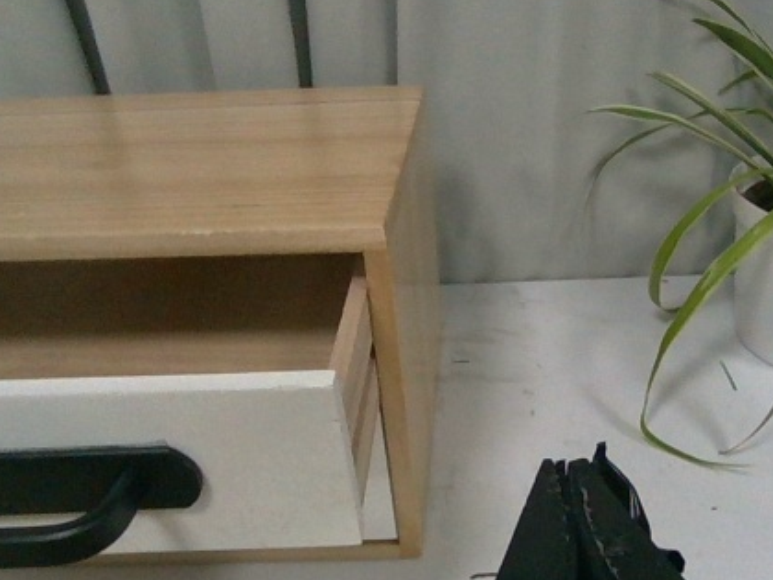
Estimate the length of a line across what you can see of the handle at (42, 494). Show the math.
Actual span ≈ 4.0 cm
Edge pixels: (41, 451), (46, 566)
Apparent span = √((46 - 41)² + (566 - 451)²) = 115 px
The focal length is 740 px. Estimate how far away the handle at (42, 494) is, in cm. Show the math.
Distance from the camera = focal length · actual span / apparent span = 740 · 4.0 / 115 = 25.7 cm
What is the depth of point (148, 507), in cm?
26.4
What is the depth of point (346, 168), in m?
0.387
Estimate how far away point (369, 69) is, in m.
0.586
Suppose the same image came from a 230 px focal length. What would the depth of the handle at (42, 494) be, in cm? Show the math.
Distance from the camera = focal length · actual span / apparent span = 230 · 4.0 / 115 = 8.0 cm
